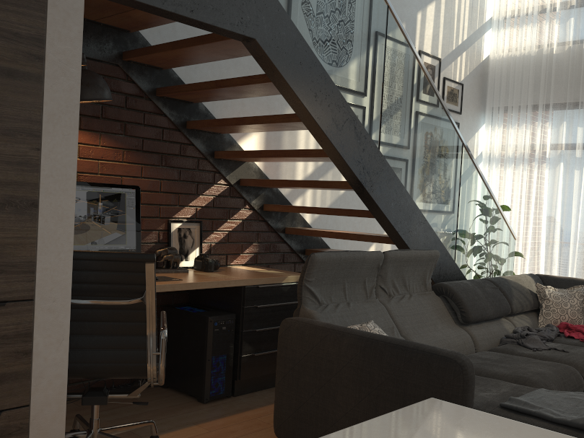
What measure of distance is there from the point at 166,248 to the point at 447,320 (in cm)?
184

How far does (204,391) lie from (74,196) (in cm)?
191

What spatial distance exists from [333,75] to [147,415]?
2.17 m

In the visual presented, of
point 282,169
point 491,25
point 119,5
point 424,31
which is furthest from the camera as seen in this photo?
point 491,25

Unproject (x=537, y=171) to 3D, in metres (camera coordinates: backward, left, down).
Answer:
(-6.80, -2.63, -0.51)

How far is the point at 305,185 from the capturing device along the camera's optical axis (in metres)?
4.23

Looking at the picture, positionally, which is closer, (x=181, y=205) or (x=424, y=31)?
(x=181, y=205)

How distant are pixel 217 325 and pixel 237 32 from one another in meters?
1.74

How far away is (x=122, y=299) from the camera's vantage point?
106 inches

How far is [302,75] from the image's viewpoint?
3339 mm

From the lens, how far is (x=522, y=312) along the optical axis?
4.68 metres

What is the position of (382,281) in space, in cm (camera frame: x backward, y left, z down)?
(-379, -54, 37)

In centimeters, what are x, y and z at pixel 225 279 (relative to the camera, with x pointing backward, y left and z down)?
(-387, 40, 37)

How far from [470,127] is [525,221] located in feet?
3.96

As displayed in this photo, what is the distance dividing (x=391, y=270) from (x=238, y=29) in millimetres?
1678

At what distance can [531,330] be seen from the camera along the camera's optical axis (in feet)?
14.8

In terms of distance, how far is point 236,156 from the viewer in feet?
14.2

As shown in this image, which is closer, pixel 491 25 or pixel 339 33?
pixel 339 33

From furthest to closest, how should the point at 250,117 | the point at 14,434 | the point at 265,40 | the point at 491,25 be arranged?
the point at 491,25 > the point at 250,117 > the point at 265,40 > the point at 14,434

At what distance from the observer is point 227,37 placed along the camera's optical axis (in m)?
3.26

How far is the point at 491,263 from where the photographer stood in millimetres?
5177

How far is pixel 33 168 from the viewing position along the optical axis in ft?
7.14

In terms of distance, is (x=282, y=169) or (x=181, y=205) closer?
(x=181, y=205)
